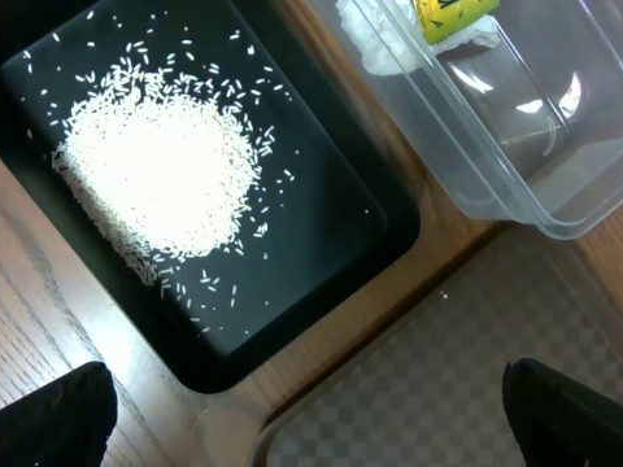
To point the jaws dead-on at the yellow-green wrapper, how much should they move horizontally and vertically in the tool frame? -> right: 93 mm, then up: 78 mm
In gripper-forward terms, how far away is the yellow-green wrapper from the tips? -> 237 mm
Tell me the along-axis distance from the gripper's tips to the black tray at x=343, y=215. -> 212 mm
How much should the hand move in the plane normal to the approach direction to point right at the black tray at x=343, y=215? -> right: 26 mm, then down: 51 mm
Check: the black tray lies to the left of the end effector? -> no
